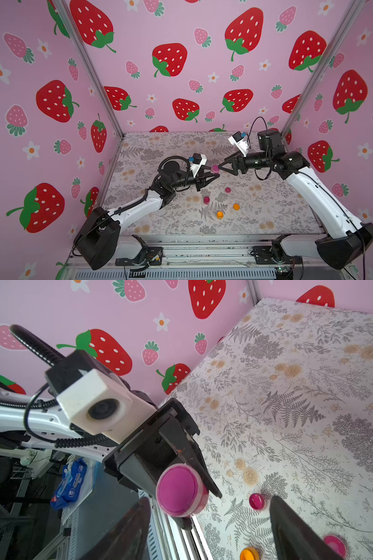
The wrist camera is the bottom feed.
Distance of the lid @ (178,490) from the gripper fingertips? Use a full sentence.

Distance from the claw tips to the lid @ (178,490) is estimated at 2.7 cm.

